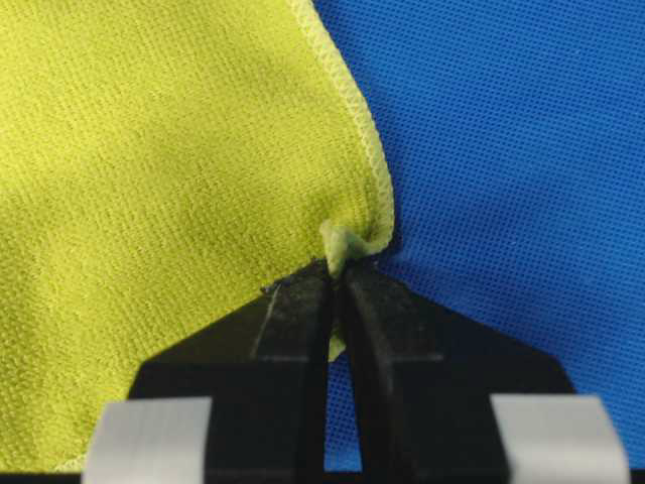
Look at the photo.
Question: What's the depth to the spot at (366, 268) (centimetres)? Leave out the unit.
Answer: 14.6

Question: I want to know how far the towel at (170, 182) is from the camera. Give it in centimetres. Leave out the unit.
Answer: 16.1

Question: what is distance of the spot at (489, 222) to the camera
Give it in centimetres. Leave out the unit.
Answer: 16.7

Question: How much distance lies between the spot at (454, 167) and the towel at (170, 182), point to point (centimetres)? Leave out the unit.
Answer: 7.2

Question: Quick one: how much further out is the spot at (511, 162) than the spot at (350, 261) (centimetres)? Leave out the unit.
Answer: 2.4

Question: For this image, determine the depth of the spot at (454, 167). Give it in centimetres. Leave out the unit.
Answer: 16.8

